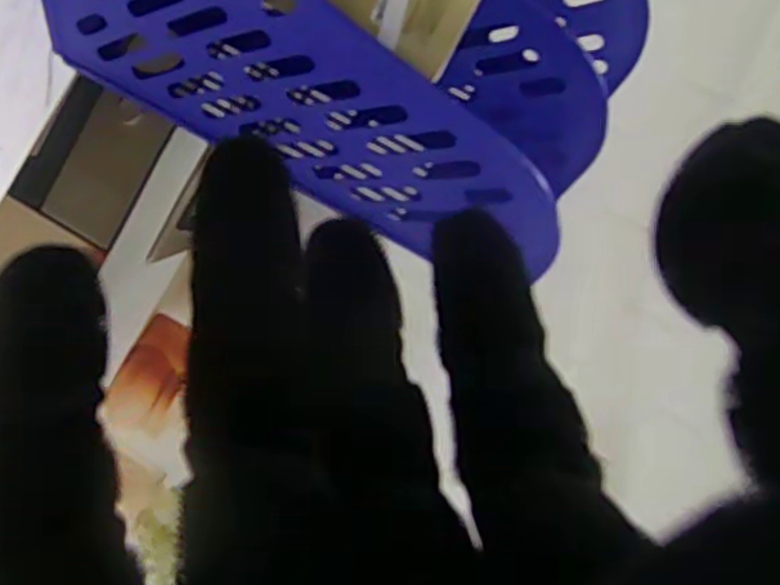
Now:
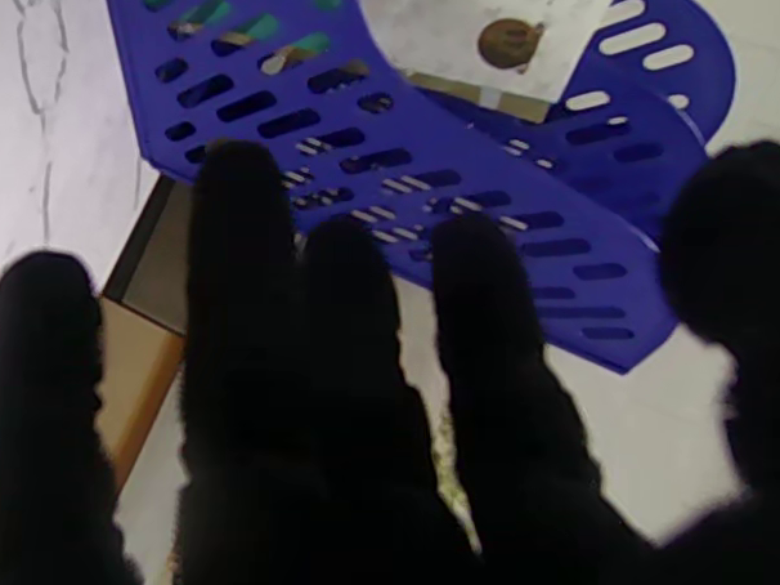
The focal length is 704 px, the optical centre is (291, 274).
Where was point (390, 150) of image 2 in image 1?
[294, 56]
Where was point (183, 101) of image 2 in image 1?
out of view
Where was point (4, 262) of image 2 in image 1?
out of view
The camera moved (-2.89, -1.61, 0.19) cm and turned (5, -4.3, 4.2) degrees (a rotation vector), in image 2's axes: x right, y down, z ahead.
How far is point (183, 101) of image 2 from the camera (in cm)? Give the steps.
Match in image 1: out of view, so can't triangulate
Depth by eye ≈ 37.5 cm
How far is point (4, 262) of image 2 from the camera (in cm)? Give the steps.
Match in image 1: out of view, so can't triangulate
Depth by eye ≈ 40.3 cm
